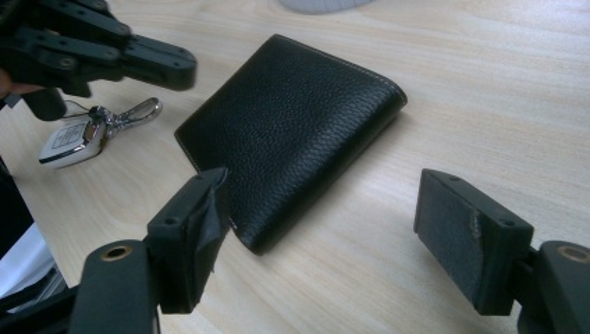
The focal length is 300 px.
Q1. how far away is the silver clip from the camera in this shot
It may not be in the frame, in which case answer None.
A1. 25.1 centimetres

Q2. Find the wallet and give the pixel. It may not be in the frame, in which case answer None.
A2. (292, 125)

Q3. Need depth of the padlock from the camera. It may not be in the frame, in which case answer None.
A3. None

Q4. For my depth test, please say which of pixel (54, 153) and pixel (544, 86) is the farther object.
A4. Pixel (54, 153)

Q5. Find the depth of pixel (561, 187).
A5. 10.9 centimetres

